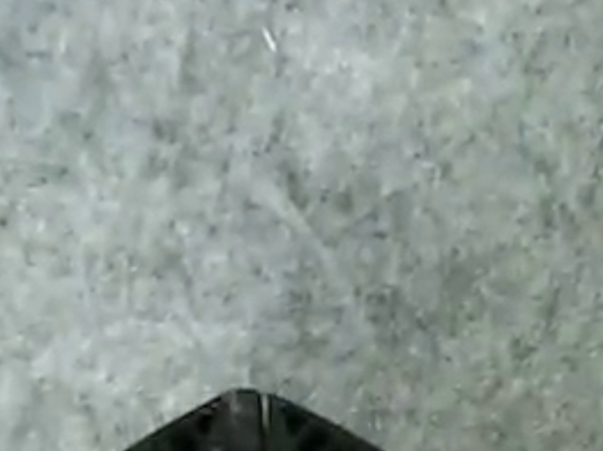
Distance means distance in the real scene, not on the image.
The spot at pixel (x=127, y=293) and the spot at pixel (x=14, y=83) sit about 0.03 metres from each other.
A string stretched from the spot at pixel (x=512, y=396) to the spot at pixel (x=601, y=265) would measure 0.02 metres.
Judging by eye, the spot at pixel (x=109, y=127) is 0.13 metres from the camera.
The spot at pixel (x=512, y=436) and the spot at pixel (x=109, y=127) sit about 0.07 metres from each other.
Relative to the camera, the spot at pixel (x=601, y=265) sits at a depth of 0.14 metres.
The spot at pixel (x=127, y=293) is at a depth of 0.14 metres.
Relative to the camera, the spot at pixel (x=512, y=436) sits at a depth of 0.14 metres.
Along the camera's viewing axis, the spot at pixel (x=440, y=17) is 0.13 metres out.
